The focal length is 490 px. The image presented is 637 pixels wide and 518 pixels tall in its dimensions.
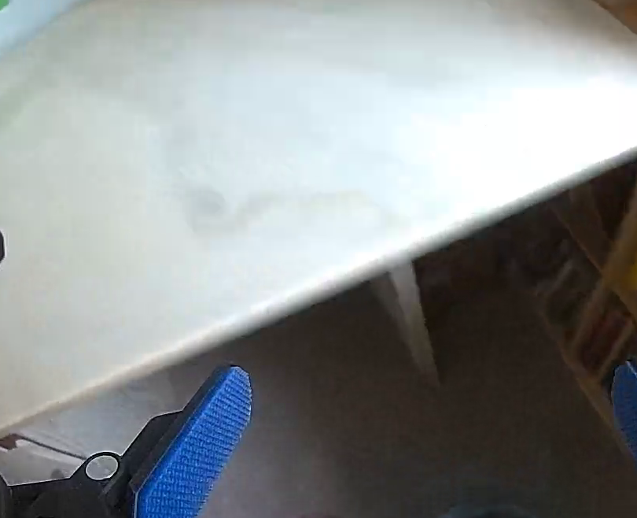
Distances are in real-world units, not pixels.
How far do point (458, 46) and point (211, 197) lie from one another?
227mm

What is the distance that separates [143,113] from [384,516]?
2.666 ft

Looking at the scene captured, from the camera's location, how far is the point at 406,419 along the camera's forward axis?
933mm

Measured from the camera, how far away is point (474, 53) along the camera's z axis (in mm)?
343

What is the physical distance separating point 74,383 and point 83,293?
0.07 metres

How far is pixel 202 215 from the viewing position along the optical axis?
0.32 metres

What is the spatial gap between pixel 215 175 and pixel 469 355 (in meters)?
0.78

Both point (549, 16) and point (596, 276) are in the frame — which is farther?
point (596, 276)

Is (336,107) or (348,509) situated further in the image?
(348,509)

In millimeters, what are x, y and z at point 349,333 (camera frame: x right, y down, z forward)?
(67, 165, 1066)

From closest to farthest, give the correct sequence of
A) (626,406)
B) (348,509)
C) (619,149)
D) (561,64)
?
(626,406) → (619,149) → (561,64) → (348,509)

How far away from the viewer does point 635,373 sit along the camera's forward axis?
88 mm

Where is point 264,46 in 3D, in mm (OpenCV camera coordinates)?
(-57, -193, 417)

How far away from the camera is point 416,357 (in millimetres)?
812

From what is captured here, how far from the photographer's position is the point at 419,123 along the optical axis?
0.32 meters

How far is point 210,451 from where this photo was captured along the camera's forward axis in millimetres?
99

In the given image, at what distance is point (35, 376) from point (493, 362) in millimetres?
869

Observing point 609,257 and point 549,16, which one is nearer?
point 549,16

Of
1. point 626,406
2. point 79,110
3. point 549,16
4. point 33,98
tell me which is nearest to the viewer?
point 626,406

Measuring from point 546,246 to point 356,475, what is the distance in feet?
1.92

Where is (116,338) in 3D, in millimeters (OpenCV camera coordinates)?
(-132, 51, 289)

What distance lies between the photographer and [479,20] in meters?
0.37

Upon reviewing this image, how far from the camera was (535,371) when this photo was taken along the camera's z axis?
0.90 metres
